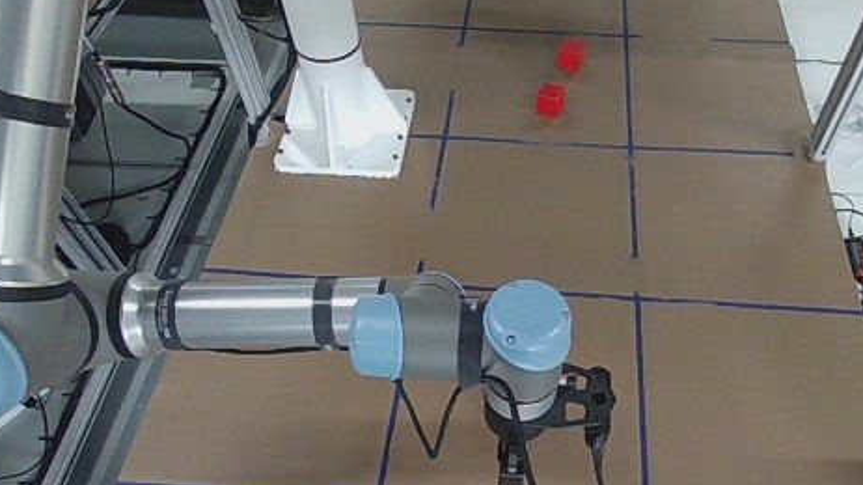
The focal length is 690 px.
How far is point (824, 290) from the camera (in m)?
1.251
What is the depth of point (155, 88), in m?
2.739
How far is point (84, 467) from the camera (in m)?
1.918
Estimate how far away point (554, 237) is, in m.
1.318
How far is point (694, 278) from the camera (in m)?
1.268
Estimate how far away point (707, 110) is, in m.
1.538
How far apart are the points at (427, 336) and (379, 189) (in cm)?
86.6
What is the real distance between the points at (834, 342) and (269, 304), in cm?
93.5
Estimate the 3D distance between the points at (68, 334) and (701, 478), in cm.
84.7
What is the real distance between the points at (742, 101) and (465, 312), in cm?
120.6
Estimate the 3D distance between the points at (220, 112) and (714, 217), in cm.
203.2
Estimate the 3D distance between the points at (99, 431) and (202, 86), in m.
1.486
